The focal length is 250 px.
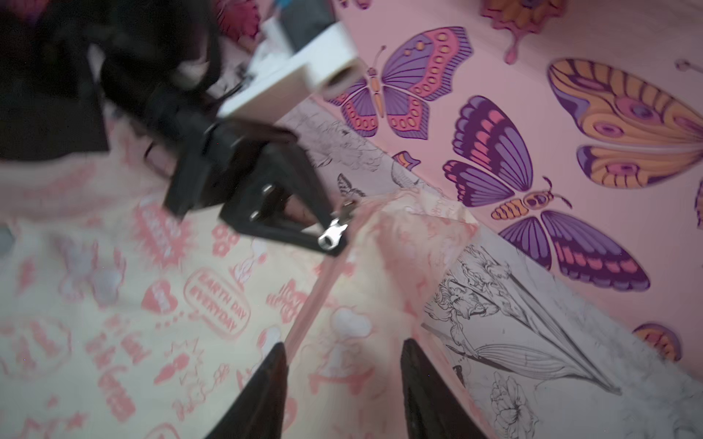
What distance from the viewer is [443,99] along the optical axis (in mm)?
415

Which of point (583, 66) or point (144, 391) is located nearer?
point (144, 391)

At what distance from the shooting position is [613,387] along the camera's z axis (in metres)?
0.30

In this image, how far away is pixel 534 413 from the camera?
0.866ft

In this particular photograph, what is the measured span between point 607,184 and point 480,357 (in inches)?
11.68

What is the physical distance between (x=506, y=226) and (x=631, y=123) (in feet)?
0.67

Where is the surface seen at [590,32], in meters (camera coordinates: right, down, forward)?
(0.293, -0.204, 0.293)

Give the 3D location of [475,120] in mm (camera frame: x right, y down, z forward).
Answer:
(213, -146, 404)

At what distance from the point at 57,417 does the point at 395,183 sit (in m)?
0.44

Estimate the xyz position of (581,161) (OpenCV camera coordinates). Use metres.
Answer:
(0.339, -0.072, 0.354)

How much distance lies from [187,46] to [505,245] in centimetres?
47.3

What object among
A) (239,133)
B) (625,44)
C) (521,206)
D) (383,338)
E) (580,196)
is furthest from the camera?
(521,206)

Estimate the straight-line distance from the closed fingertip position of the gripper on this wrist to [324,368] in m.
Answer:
0.07

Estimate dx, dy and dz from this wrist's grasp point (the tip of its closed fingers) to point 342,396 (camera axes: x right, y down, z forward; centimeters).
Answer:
(-0.3, 5.3, 5.7)

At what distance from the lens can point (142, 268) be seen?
234 mm

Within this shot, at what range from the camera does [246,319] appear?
0.805ft

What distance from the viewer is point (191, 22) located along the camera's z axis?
156mm

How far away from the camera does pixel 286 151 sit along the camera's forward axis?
16.7 cm

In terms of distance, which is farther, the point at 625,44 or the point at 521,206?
the point at 521,206

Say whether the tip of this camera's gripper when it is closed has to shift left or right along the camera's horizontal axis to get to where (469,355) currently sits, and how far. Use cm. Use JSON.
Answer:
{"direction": "right", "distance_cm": 14.3}

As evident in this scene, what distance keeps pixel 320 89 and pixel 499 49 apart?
0.34 meters

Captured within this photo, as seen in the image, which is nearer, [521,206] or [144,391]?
[144,391]

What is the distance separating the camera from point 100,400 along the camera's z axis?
0.618 feet

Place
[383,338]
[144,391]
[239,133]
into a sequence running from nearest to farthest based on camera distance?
[239,133] → [383,338] → [144,391]

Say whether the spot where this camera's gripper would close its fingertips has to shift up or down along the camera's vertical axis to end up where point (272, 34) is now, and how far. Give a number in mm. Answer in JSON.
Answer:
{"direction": "up", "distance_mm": 150}

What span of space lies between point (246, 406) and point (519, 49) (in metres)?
0.46

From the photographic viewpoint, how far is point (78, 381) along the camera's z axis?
189 millimetres
